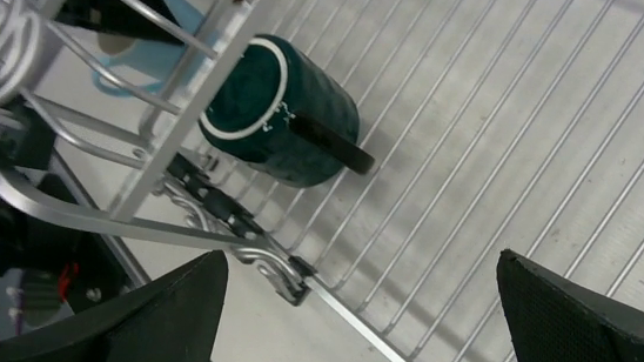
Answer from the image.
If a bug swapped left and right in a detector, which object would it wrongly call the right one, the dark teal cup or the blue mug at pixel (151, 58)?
The blue mug

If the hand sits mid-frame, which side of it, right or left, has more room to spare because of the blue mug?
Right

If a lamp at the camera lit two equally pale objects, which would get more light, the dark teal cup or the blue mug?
The dark teal cup

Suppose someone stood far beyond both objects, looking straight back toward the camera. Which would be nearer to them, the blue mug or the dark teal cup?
The blue mug

